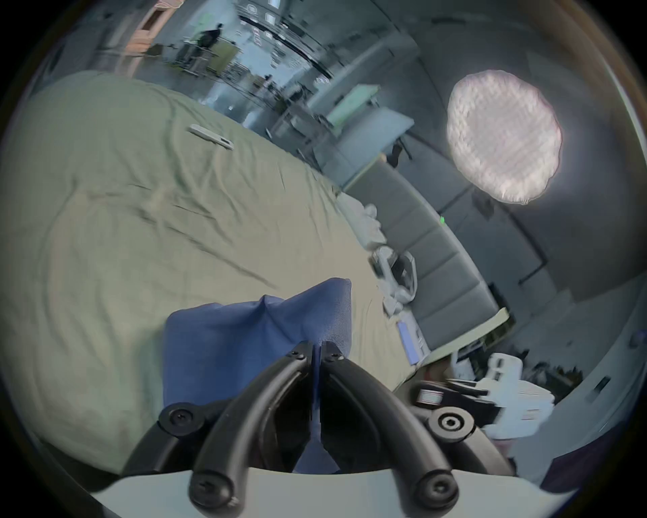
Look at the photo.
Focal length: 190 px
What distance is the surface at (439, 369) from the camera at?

1486 mm

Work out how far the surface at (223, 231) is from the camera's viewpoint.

308 mm

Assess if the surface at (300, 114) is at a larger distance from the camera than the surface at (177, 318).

Yes

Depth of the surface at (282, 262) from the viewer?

383 mm

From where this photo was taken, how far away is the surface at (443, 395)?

155 mm

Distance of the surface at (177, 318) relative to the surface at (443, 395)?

308 mm

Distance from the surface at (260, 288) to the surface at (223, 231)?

123 mm

